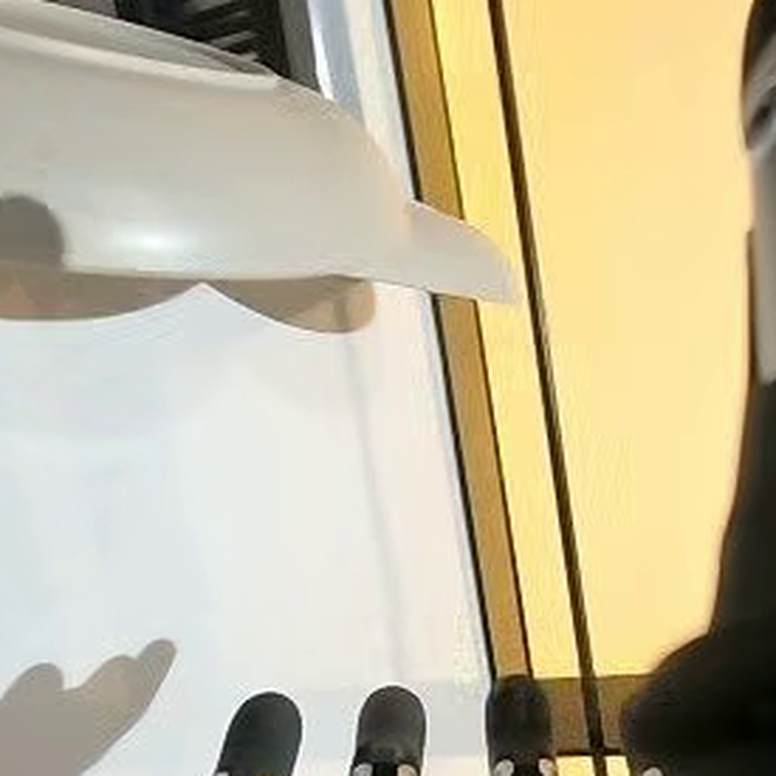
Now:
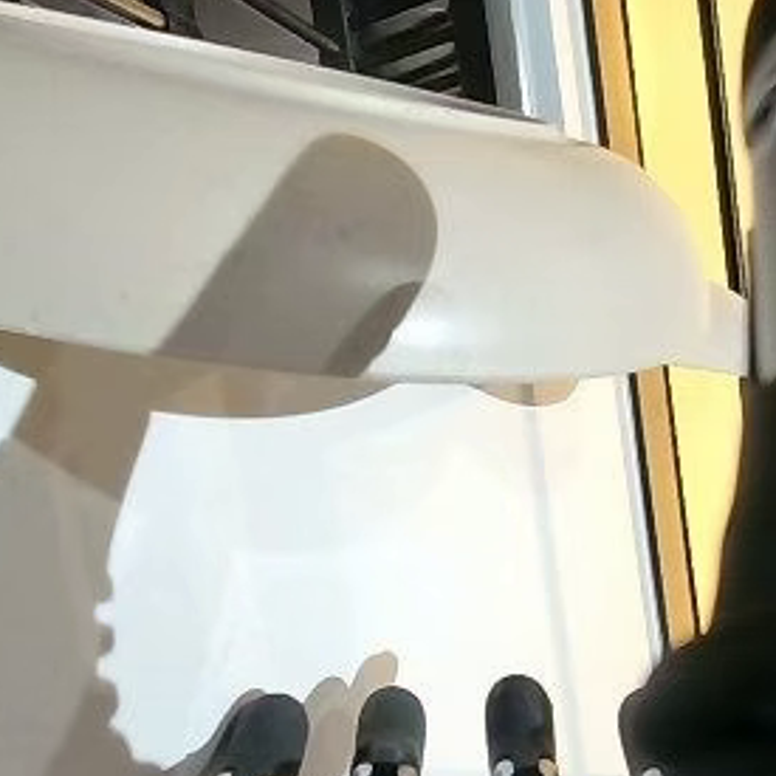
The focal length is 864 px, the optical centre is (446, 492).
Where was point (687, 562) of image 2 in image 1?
[500, 490]
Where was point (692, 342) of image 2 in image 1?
[388, 258]
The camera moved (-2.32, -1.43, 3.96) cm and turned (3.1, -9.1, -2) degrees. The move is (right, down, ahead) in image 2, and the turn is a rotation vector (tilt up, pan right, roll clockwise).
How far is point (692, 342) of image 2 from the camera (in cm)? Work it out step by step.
Match in image 1: (388, 258)
Lens distortion: small
Corrected for the turn = (388, 258) rotated by (-3.1, 9.1, 2) degrees = (533, 308)
Parallax in x = 533 - 692 = -159 px
Pixels from centre = 533 - 446 = 87 px
Depth = (focal length * move right - pixels from centre * move ahead) / parallax = (864 * (-2.32) - 87 * 3.96) / (-159) = (-2004.48 - 344.52) / (-159) = -2349 / (-159) = 14.8 cm
